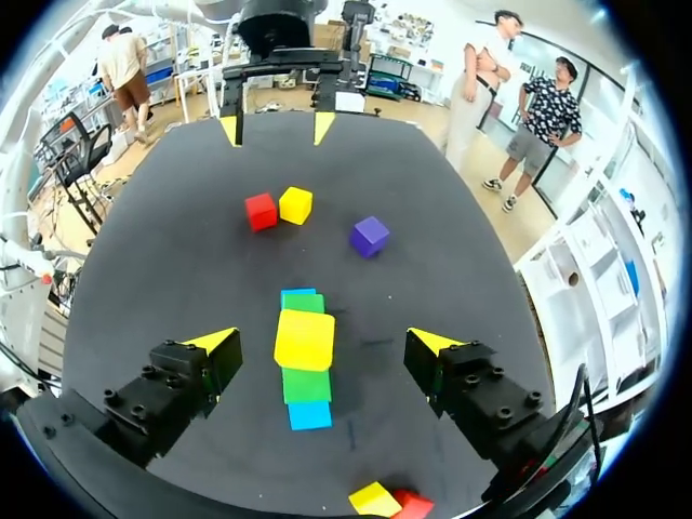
Prompt: How much is the width of the red cube at (261, 208)? (Unit: inches)
Response: 1.3

